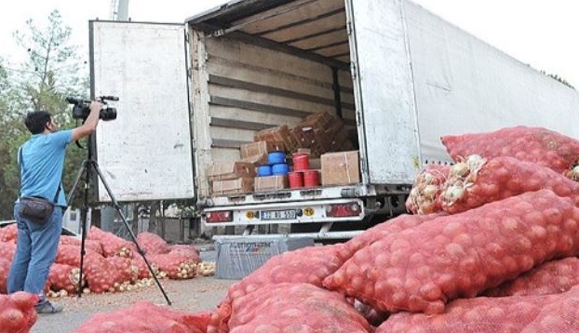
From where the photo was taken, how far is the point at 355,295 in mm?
1964

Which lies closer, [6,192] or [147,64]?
[147,64]

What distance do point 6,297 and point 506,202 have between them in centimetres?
183

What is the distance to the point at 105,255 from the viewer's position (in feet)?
22.5

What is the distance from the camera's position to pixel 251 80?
8.90m

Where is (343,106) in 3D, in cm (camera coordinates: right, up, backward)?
(107, 120, -1079)

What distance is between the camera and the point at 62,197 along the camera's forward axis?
16.5 feet

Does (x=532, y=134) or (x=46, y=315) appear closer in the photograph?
(x=532, y=134)

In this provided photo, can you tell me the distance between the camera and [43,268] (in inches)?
182

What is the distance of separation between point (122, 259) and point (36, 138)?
1.99 meters

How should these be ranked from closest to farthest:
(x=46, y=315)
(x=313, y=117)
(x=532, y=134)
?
1. (x=532, y=134)
2. (x=46, y=315)
3. (x=313, y=117)

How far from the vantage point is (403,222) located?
7.76ft

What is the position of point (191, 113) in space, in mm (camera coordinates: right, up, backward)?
(-1400, 749, -7581)

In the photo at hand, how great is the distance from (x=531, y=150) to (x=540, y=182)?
997 mm

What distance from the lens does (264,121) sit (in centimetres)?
907

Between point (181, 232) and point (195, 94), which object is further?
point (181, 232)

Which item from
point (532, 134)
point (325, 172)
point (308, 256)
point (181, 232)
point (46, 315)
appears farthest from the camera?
point (181, 232)

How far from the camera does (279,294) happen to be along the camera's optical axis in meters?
1.81

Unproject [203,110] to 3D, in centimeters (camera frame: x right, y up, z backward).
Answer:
(-127, 83, -782)

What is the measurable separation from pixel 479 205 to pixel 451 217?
28 cm

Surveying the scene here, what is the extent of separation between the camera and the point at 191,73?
7.75 m

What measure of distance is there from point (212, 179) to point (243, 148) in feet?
2.89

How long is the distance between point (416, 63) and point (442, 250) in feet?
18.2
